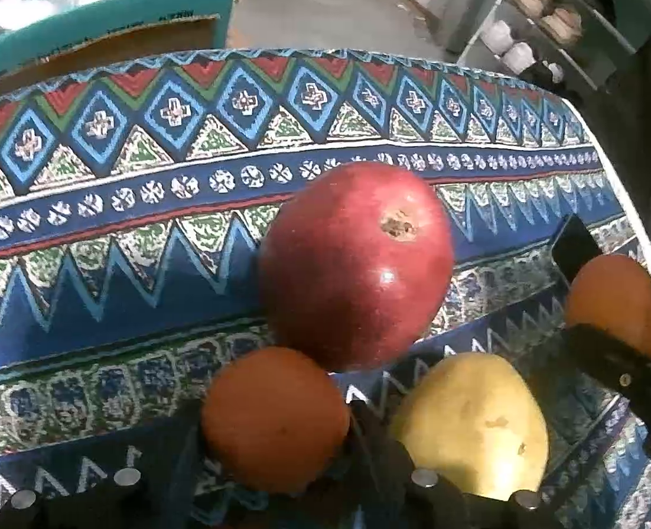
The z-distance from the camera to the surface at 19,390 is 89 mm.
distance from the surface at 19,390 to the surface at 254,59 is roughly 190 mm
From the lens, the surface at 254,59 is about 171 mm away.
Measured point to point, the surface at 254,220 and the surface at 341,305 are 70 mm apart.
The surface at 254,220 is at a depth of 155 mm.
The depth at the surface at 560,381 is 187 mm.
Measured from the camera, the surface at 175,186 is 146 mm away.
